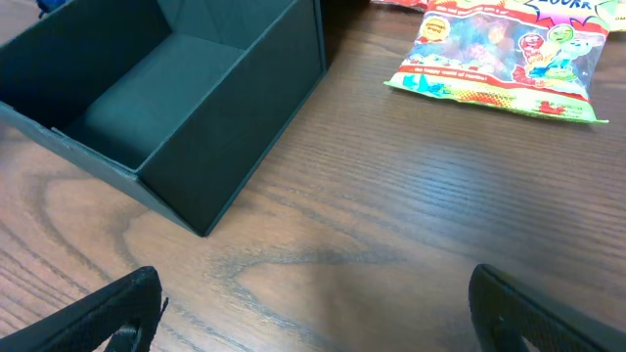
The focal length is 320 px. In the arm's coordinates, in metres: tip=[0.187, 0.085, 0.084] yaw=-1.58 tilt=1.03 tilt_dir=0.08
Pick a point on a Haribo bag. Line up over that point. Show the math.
Haribo bag: at (505, 53)
Where the gripper would land: (335, 335)
Offset right in the image ≈ 0.140 m
Offset up in the image ≈ 0.192 m
Image right, in the arm's axes = (cos(yaw), sin(yaw)) = (cos(-1.58), sin(-1.58)) = (-0.009, -1.000)
Image up, in the arm's axes = (-sin(yaw), cos(yaw)) = (1.000, -0.009)
Move = offset right * image right + offset up * image up = 0.140 * (-0.009, -1.000) + 0.192 * (1.000, -0.009) = (0.191, -0.142) m
Goal = tip + move = (0.187, 0.085) + (0.191, -0.142) = (0.378, -0.057) m
Length of the move = sqrt(0.191^2 + (-0.142)^2) = 0.238 m
Lined up already (within 0.02 m)? 0.238 >= 0.02, so no
